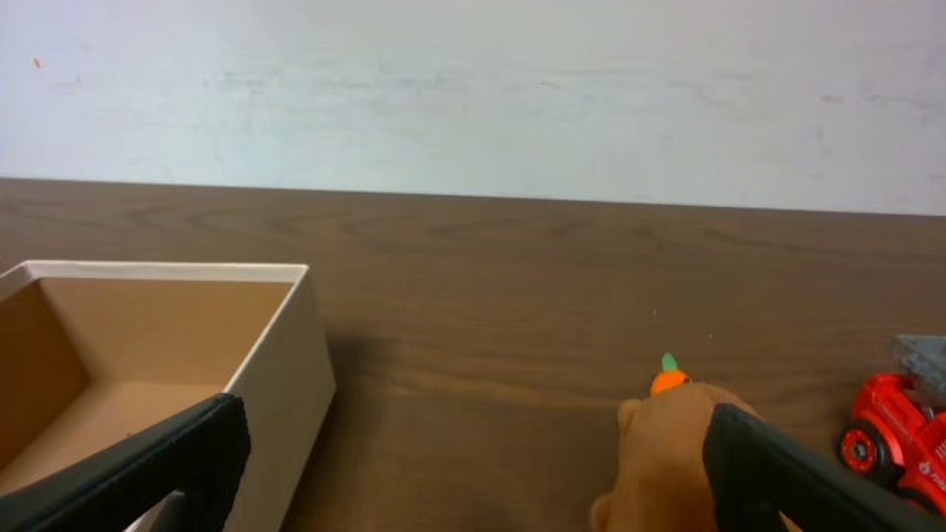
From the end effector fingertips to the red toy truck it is 10.6 inches.
